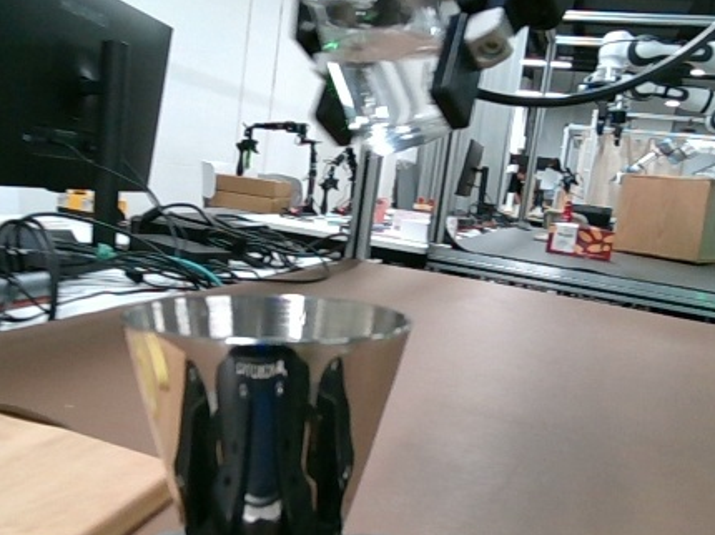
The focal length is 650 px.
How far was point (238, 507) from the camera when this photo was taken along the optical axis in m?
0.10

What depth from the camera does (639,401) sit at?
621 mm

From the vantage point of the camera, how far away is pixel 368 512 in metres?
0.34

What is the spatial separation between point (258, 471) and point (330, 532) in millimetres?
18

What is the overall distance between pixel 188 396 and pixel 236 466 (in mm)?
13

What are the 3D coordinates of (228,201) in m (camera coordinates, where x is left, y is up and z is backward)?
(0.534, 0.270, -2.633)

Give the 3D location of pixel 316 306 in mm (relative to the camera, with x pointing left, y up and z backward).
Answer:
(10, -9, -151)

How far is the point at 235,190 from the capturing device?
264.2 cm

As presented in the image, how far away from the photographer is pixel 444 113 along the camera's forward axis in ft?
1.04

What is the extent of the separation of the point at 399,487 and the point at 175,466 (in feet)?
0.98

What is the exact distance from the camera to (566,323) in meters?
0.97

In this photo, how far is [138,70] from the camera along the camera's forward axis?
1117 mm

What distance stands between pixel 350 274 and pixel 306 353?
106.6 centimetres

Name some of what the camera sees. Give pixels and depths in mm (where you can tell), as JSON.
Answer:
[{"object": "clear glass", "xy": [381, 44]}, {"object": "steel cup", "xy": [268, 376], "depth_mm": 95}]

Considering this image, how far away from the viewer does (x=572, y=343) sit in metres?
0.85

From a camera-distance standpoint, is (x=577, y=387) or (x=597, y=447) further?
(x=577, y=387)

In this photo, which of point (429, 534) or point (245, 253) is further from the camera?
point (245, 253)

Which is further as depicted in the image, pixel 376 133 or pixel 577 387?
pixel 577 387
